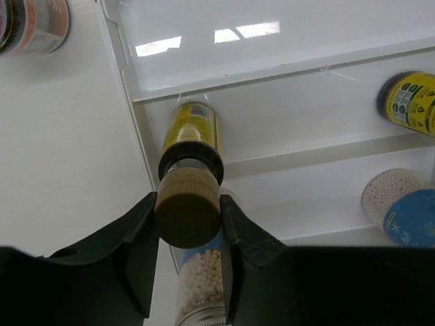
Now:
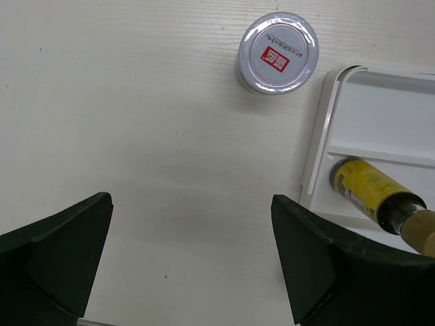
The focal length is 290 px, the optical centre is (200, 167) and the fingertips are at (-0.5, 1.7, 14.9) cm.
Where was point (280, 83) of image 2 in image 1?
out of view
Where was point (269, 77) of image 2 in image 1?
out of view
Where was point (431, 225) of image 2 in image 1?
[161, 193]
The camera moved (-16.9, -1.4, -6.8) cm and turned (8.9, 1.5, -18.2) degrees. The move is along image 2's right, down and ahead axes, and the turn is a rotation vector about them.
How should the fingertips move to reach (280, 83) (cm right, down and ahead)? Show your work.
Match in image 1: out of view, so can't triangulate
Depth by eye ~ 22.7 cm
Right of the camera = (x - centre x) * depth / focal length = (280 - 200) * 22.7 / 290 = 6.3 cm
Down from the camera = (y - centre y) * depth / focal length = (83 - 167) * 22.7 / 290 = -6.6 cm
Offset = (right, down, depth) - fingertips = (6.3, -6.6, 22.7) - (-0.5, 1.7, 14.9) = (6.8, -8.3, 7.8) cm
Would closing now pinch that exact spot? no
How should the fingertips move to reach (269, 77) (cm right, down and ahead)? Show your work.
Match in image 1: out of view, so can't triangulate
Depth by eye ~ 22.6 cm
Right of the camera = (x - centre x) * depth / focal length = (269 - 200) * 22.6 / 290 = 5.4 cm
Down from the camera = (y - centre y) * depth / focal length = (77 - 167) * 22.6 / 290 = -7.0 cm
Offset = (right, down, depth) - fingertips = (5.4, -7.0, 22.6) - (-0.5, 1.7, 14.9) = (5.9, -8.7, 7.7) cm
Would closing now pinch that exact spot? no
